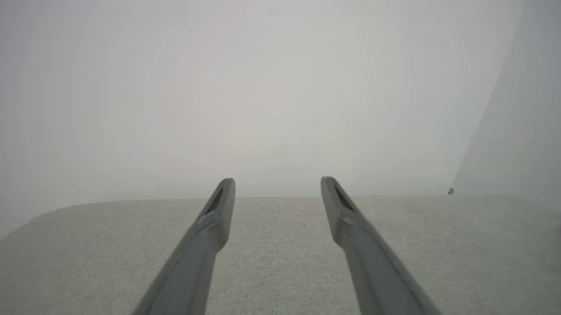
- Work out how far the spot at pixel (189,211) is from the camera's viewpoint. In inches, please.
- Depth: 13.7 in.
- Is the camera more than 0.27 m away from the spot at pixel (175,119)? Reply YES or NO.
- YES.
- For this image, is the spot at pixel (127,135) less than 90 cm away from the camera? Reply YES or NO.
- YES.
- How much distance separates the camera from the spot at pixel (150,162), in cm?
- 48.5 cm, roughly.
